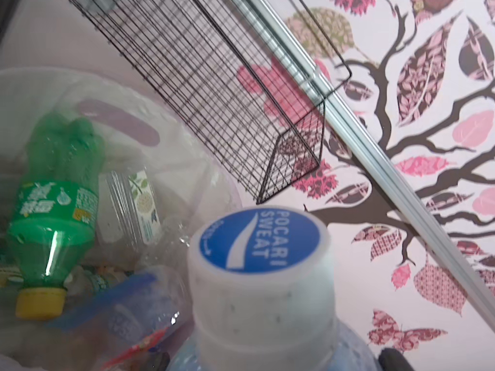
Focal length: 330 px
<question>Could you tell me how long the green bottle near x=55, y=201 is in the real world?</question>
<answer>About 0.174 metres</answer>
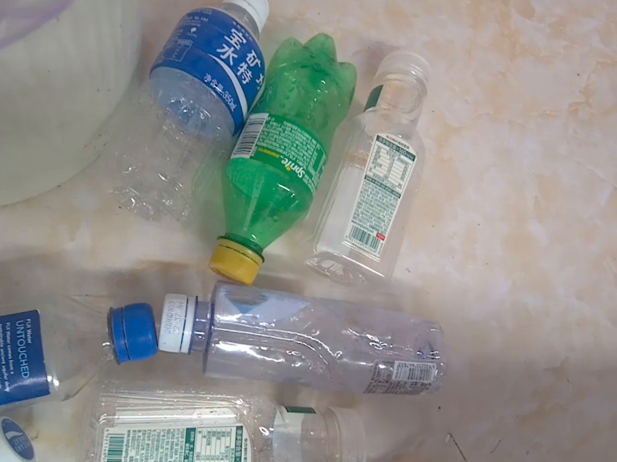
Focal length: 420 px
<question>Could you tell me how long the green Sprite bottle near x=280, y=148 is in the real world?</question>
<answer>About 0.160 metres</answer>
